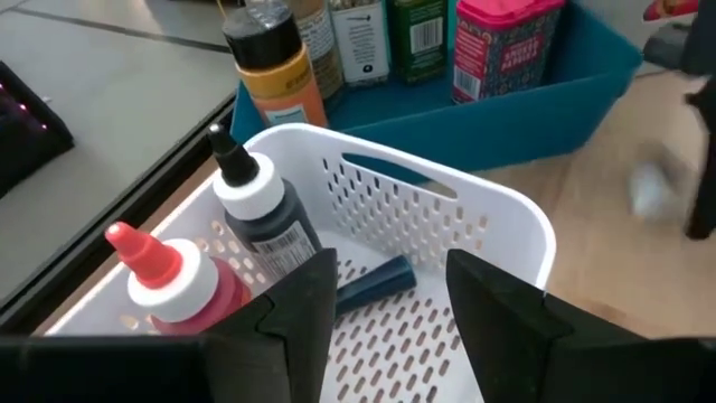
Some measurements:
If you stood in front of the camera facing into its lens, which hand would be on the side of the red-capped bottle @ (185,286): left or right?
right
Should the photographer's focus distance for the orange bottle @ (270,50) be set farther or nearer compared with that for the red-capped bottle @ (185,286)?
farther
Would the red-capped bottle @ (185,286) need a longer hook than the orange bottle @ (270,50) to pull it in to the camera?
no
In pixel coordinates where y counts downward from the top row, which of the orange bottle @ (270,50) or the red-capped bottle @ (185,286) has the smaller y value?
the orange bottle
